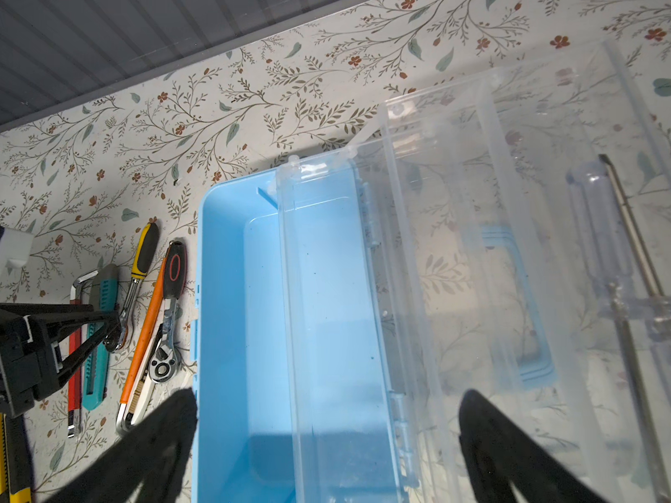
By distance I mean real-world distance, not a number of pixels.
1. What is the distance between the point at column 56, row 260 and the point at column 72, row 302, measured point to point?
Looks like 90 millimetres.
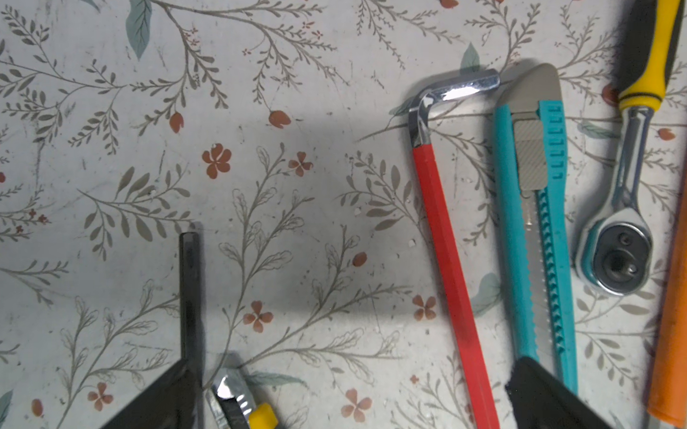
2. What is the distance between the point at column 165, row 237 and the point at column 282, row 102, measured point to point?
Looks like 91 millimetres.
